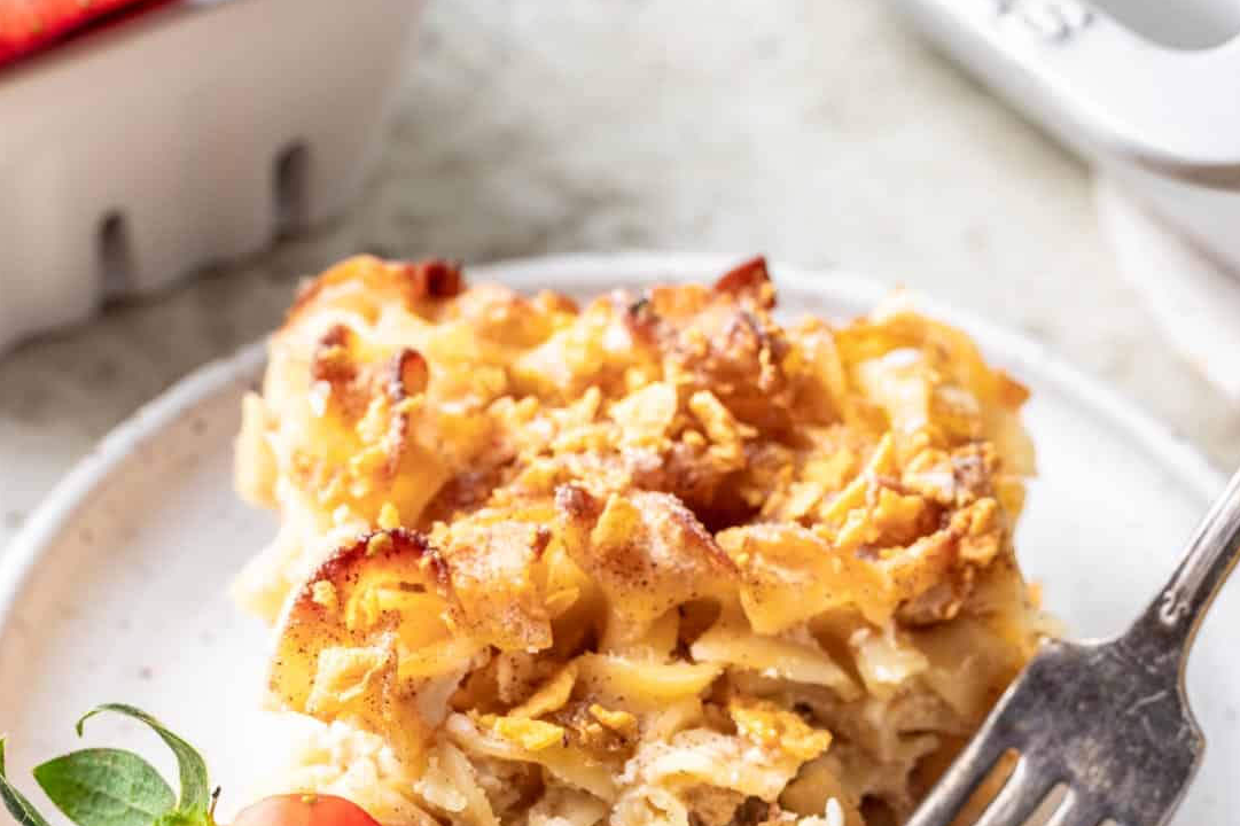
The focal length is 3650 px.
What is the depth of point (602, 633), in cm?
41.2
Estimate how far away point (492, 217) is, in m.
0.555
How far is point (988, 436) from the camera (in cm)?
43.6
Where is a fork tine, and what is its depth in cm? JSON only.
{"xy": [951, 793], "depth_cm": 41.9}
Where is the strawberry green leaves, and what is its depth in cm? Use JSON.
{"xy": [104, 793], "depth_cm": 38.6}
